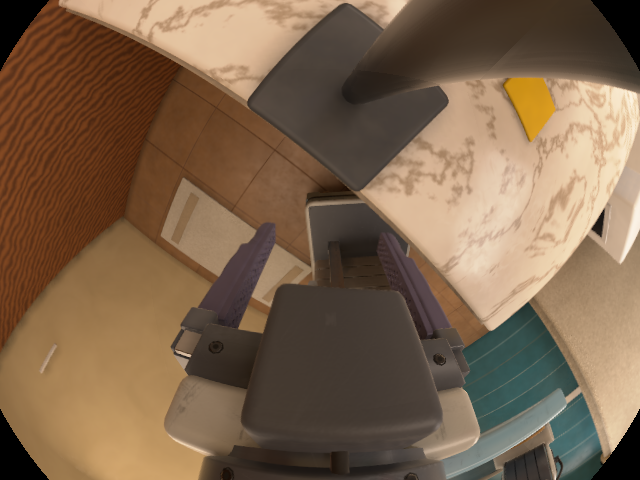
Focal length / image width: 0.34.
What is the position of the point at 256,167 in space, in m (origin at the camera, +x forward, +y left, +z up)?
(1.120, 0.349, 0.399)

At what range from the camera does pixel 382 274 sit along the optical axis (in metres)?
1.029

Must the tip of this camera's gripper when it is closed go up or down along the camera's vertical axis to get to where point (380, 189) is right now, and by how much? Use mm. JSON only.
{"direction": "up", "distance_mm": 63}

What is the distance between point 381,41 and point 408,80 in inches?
0.65

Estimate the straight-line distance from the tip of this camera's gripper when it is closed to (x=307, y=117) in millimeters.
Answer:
120

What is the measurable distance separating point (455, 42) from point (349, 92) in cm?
13.6

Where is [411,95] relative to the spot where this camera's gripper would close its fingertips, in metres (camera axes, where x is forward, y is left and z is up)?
(0.004, -0.086, 0.143)

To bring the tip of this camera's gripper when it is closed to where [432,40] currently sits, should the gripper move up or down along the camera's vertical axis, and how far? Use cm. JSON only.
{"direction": "up", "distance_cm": 3.9}

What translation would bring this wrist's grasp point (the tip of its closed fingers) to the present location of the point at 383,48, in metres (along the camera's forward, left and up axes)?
(-0.120, -0.014, 0.059)

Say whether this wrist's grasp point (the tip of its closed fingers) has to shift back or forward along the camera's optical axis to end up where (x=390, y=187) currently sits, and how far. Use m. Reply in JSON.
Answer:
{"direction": "forward", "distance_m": 0.099}

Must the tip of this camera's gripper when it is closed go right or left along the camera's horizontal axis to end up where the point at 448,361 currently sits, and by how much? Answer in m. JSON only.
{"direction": "right", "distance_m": 0.034}

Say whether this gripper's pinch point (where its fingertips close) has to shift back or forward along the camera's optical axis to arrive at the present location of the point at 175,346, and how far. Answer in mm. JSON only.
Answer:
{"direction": "back", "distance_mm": 111}

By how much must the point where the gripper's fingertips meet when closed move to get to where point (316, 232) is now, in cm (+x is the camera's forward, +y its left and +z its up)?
(91.6, 2.3, 3.5)

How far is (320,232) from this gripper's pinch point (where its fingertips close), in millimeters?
916

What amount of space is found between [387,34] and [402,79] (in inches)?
0.70

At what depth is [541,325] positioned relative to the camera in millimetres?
1515

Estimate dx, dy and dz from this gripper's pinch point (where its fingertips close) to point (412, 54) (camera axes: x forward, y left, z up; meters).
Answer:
(-0.131, -0.018, 0.045)

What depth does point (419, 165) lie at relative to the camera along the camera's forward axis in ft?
0.821

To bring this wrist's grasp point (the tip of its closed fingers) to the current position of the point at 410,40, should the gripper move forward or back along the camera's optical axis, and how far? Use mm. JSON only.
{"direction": "back", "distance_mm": 135}

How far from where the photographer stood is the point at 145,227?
4.280 feet
